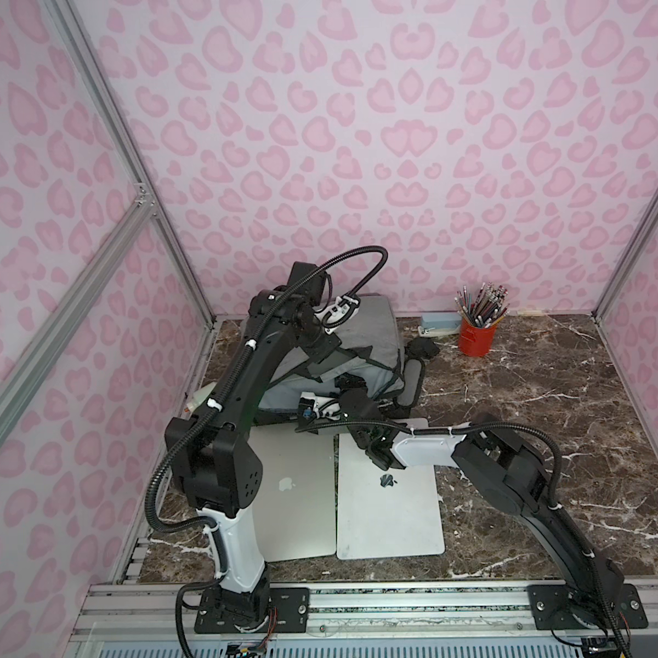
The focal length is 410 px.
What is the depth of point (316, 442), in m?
0.961
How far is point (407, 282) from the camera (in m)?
1.187
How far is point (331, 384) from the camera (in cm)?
88.9
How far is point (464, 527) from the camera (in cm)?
84.6
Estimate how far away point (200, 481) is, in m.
0.522
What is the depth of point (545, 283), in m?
1.191
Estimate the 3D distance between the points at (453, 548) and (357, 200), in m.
0.806
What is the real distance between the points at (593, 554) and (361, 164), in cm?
88.0
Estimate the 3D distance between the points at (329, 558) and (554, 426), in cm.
59.8
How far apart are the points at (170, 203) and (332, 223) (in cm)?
38.9
